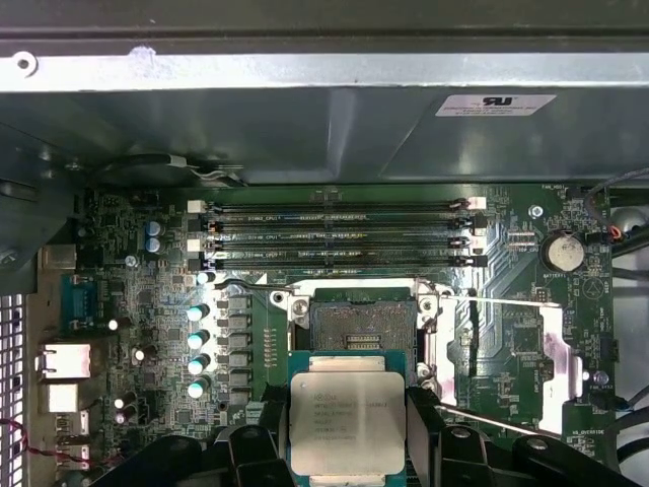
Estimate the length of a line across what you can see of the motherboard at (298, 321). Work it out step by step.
True span ≈ 30.6 cm
Edge pixels: (61, 321), (611, 321)
Span in pixels = 611 - 61 = 550 px
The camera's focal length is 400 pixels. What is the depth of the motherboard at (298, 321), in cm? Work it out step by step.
Distance = focal length · true span / span in pixels = 400 · 30.6 / 550 = 22.3 cm
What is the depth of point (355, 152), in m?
0.168
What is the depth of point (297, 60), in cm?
7.7
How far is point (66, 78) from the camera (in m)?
0.077
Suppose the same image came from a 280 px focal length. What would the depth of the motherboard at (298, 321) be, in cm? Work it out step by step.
Distance = focal length · true span / span in pixels = 280 · 30.6 / 550 = 15.6 cm
